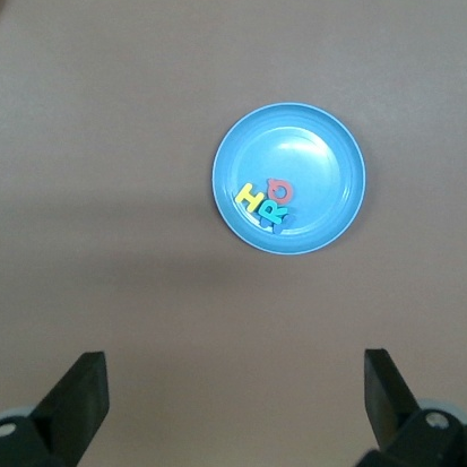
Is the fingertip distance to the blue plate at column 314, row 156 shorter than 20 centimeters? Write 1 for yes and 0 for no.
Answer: 0
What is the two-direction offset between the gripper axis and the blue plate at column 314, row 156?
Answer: right: 7.9 centimeters, up: 6.5 centimeters
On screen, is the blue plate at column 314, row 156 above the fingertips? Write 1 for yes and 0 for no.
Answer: 1
